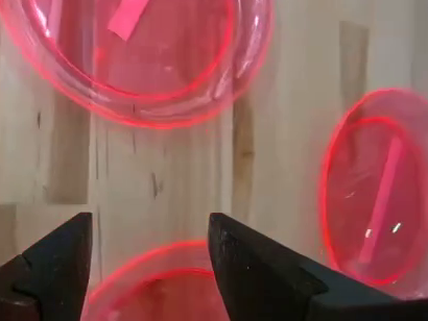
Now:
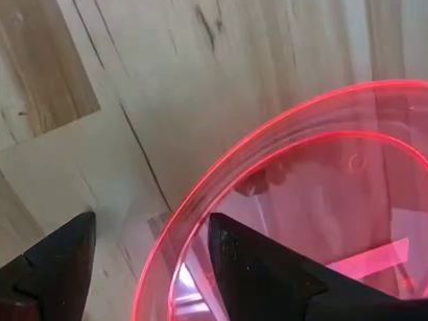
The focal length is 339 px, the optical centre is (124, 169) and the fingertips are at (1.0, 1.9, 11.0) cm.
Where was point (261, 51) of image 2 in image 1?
[178, 207]
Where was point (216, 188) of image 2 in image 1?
[134, 276]
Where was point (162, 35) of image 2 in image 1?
[132, 180]
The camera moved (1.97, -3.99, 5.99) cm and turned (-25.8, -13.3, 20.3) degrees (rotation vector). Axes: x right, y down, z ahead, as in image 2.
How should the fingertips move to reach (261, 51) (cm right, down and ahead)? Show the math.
Match in image 1: (178, 207)
Lens distortion: small
With the camera's turn undone = (178, 207) rotated by (25.8, 13.3, -20.3) degrees = (252, 9)
Parallax in y = 9 − 51 = -42 px
Pixels from centre = 9 − 169 = -160 px
Depth = (focal length × move down − pixels from centre × move ahead) ÷ parallax = (339 × (-3.99) − (-160) × 5.99) ÷ (-42) = (-1352.61 − (-958.4)) ÷ (-42) = -394.21 ÷ (-42) = 9.4 cm
Right of the camera = (x − centre x) × depth ÷ focal length = (261 − 124) × 9.4 ÷ 339 = 3.8 cm
Down from the camera = (y − centre y) × depth ÷ focal length = (51 − 169) × 9.4 ÷ 339 = -3.3 cm
From the fingertips = (right, down, depth) − fingertips = (3.8, -3.3, 9.4) − (1.0, 1.9, 11.0) = (2.8, -5.2, -1.6) cm
Is that point where the fingertips would close? no
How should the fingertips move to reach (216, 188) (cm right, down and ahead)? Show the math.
Match in image 1: (134, 276)
Lens distortion: small
With the camera's turn undone = (134, 276) rotated by (25.8, 13.3, -20.3) degrees = (223, 99)
Parallax in y = 99 − 188 = -89 px
Pixels from centre = 99 − 169 = -70 px
Depth = (focal length × move down − pixels from centre × move ahead) ÷ parallax = (339 × (-3.99) − (-70) × 5.99) ÷ (-89) = (-1352.61 − (-419.3)) ÷ (-89) = -933.31 ÷ (-89) = 10.5 cm
Right of the camera = (x − centre x) × depth ÷ focal length = (216 − 124) × 10.5 ÷ 339 = 2.8 cm
Down from the camera = (y − centre y) × depth ÷ focal length = (188 − 169) × 10.5 ÷ 339 = 0.6 cm
From the fingertips = (right, down, depth) − fingertips = (2.8, 0.6, 10.5) − (1.0, 1.9, 11.0) = (1.8, -1.3, -0.5) cm
Is that point where the fingertips would close? maybe
